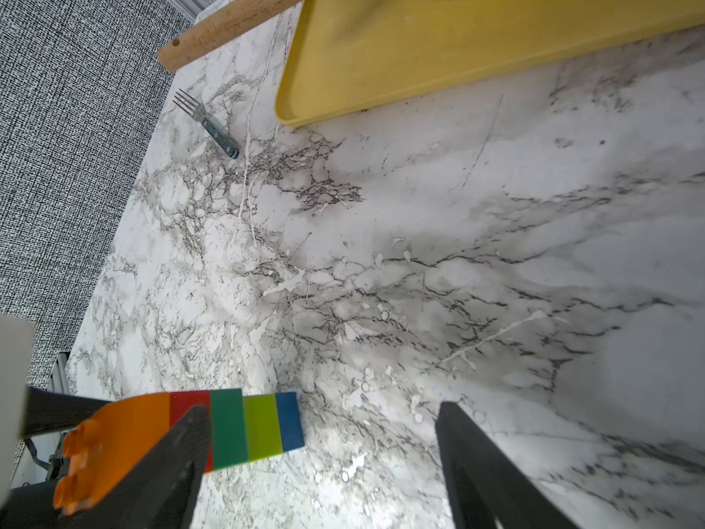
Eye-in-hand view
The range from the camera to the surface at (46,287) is 518 millimeters.
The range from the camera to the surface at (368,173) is 217 millimeters.
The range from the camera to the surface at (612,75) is 150 millimeters.
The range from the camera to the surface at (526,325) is 145 millimeters.
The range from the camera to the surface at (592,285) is 136 millimeters.
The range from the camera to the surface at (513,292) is 150 millimeters.
